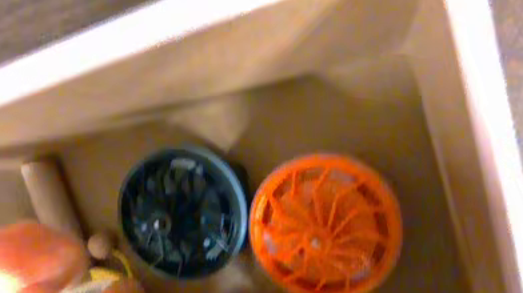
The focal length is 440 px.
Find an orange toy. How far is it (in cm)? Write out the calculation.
Location: (326, 216)
Opposite edges: (250, 228), (400, 228)
Apparent size = 400 − 250 = 150 px
Real size ≈ 5.0 cm
Distance = focal length × real size ÷ apparent size = 440 × 5.0 ÷ 150 = 14.7 cm
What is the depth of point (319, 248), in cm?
14.3
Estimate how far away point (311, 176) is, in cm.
14.3
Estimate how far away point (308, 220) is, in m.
0.14
